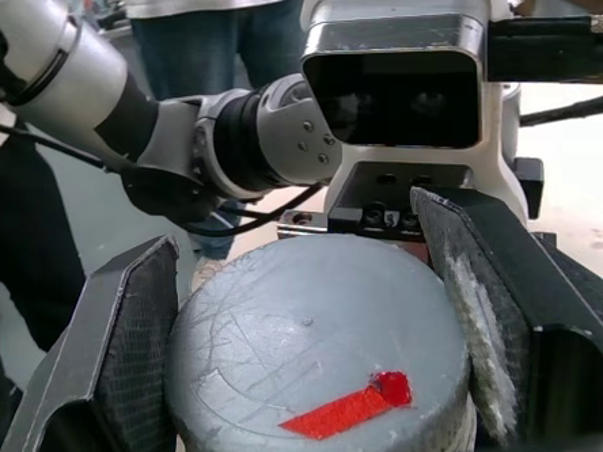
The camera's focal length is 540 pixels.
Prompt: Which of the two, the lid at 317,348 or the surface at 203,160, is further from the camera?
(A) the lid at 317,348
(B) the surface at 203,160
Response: (B)

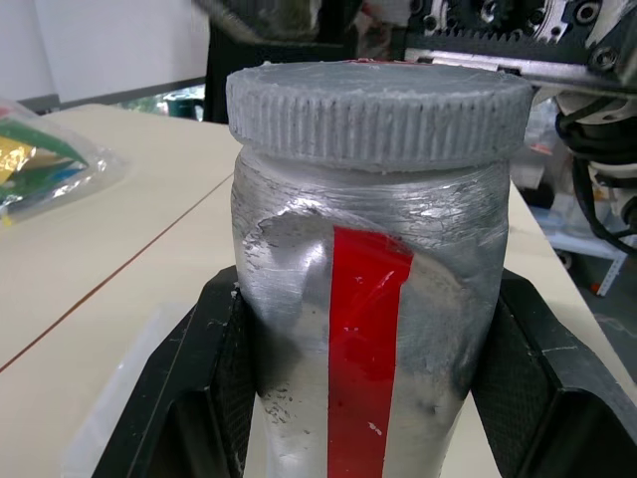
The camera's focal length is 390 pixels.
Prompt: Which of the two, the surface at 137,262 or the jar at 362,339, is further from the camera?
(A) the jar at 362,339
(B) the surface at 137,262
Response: (B)

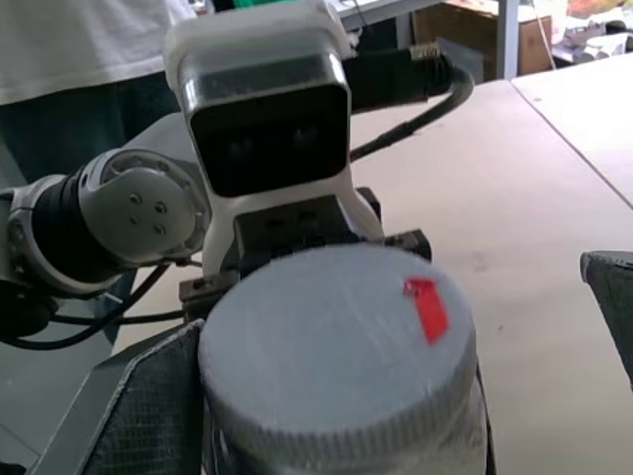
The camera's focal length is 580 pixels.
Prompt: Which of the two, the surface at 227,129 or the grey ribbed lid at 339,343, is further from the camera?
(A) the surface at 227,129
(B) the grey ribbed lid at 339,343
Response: (A)

